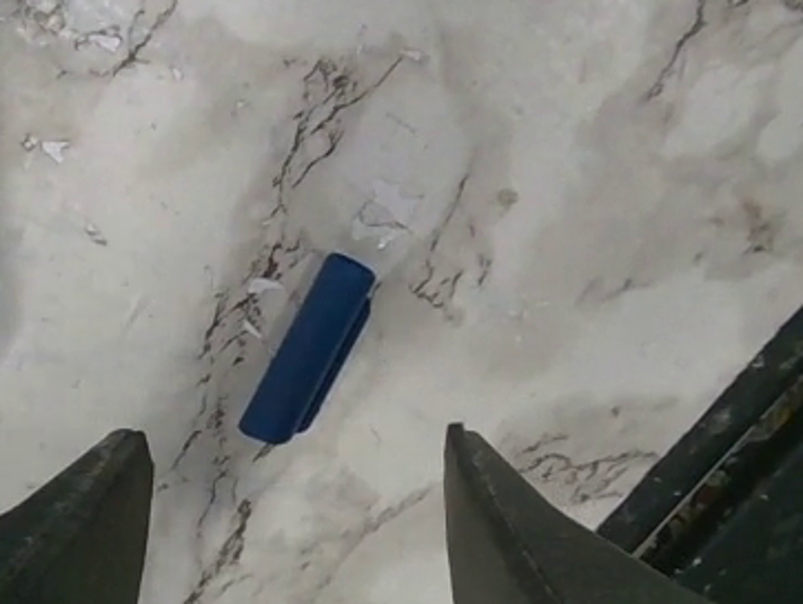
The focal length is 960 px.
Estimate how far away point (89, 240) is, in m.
0.20
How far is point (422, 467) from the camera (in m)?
0.22
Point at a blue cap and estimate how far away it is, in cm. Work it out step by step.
Pixel: (307, 349)
Edges: (264, 441), (360, 263)
Size in pixels = √((360 - 264)² + (441 - 263)²) = 202 px
Actual size ≈ 4.3 cm
Depth = focal length · actual size / size in pixels = 960 · 4.3 / 202 = 20.4 cm
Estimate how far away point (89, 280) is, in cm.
19.7
